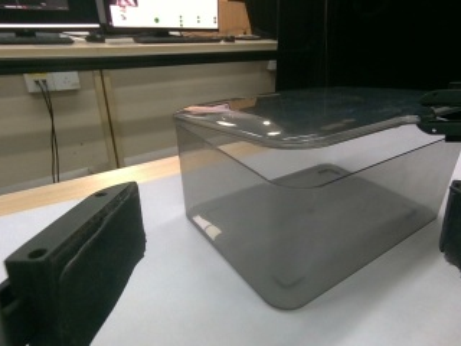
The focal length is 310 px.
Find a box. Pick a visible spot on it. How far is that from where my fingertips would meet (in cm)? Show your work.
Where the fingertips would meet: pixel (286, 194), depth ≈ 11.4 cm
Box: pixel (316, 173), depth ≈ 40.9 cm
Ahead = object depth − fingertip depth = 40.9 − 11.4 = 29.5 cm
Right of the fingertips ≈ 6.4 cm
Down from the fingertips ≈ -0.7 cm
Total distance = √(ahead² + right² + down²) = √(29.5² + 6.4² + (-0.7)²) = 30.2 cm
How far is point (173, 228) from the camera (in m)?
0.30
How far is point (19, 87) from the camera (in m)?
1.11
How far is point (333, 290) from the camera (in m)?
0.23
